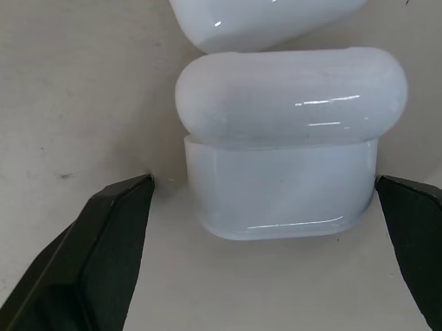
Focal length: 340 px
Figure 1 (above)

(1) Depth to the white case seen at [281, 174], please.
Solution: Maybe 0.080 m.
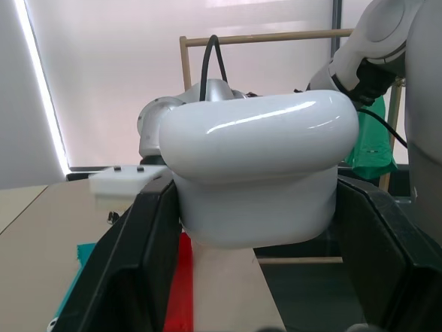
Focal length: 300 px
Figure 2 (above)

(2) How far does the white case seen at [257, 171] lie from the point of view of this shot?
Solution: Around 0.077 m.
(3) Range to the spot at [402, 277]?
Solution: It's about 0.059 m away.
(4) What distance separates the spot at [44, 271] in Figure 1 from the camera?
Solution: Roughly 0.061 m from the viewpoint.
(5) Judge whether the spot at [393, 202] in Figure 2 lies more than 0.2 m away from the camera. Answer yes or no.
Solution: No.
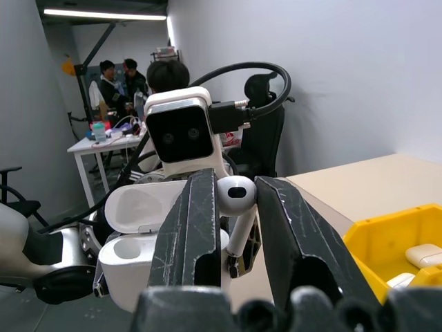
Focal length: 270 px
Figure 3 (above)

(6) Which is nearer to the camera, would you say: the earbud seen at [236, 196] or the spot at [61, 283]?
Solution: The closer one is the earbud seen at [236, 196].
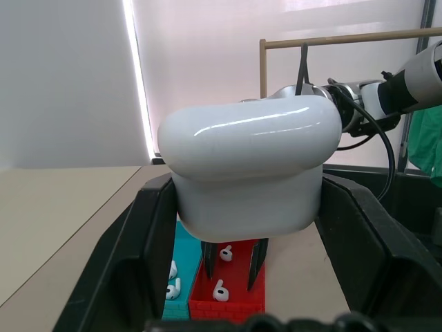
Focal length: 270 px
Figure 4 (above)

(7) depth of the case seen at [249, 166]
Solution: 0.078 m or so.
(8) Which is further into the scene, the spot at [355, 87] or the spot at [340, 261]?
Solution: I'd go with the spot at [355, 87].
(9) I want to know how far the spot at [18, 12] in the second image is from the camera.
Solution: It's about 1.055 m away.
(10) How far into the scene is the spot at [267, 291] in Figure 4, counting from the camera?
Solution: 0.290 m.
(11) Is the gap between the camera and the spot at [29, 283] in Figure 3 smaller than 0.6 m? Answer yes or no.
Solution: Yes.
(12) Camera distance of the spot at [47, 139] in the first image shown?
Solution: The spot at [47, 139] in the first image shown sits about 0.090 m away.
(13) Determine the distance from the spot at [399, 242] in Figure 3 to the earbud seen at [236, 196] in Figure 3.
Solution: Straight line: 0.389 m.
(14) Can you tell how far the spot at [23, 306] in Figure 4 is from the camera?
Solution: That's 0.301 m.
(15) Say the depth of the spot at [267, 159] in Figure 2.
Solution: I'd estimate 0.075 m.
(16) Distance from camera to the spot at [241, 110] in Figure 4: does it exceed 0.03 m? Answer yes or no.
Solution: Yes.
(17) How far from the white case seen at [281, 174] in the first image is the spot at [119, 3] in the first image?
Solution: ~0.054 m
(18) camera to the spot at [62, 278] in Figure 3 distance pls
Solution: It's 0.267 m away.
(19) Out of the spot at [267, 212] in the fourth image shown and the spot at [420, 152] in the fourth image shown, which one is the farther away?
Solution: The spot at [420, 152] in the fourth image shown, by depth.
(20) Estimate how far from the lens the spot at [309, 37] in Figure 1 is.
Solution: Somewhere near 0.084 m.
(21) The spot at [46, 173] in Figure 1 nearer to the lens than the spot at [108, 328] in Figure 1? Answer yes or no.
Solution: No.
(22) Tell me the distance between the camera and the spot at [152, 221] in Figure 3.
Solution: About 0.169 m.
